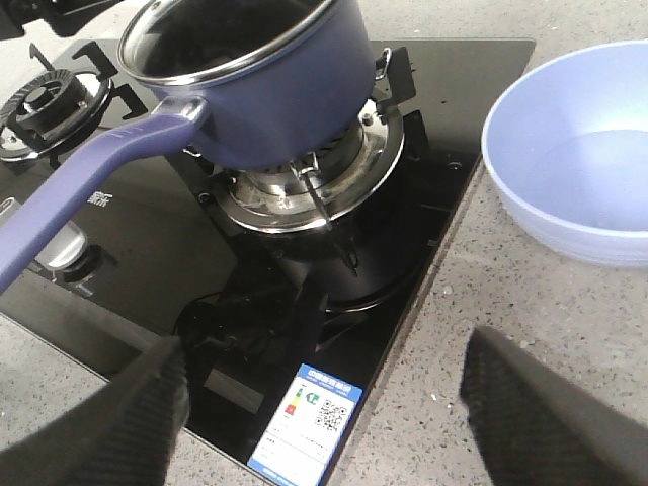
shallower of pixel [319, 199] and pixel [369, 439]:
pixel [369, 439]
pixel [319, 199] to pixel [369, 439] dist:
17.4 centimeters
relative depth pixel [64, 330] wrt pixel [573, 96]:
8.2 centimeters
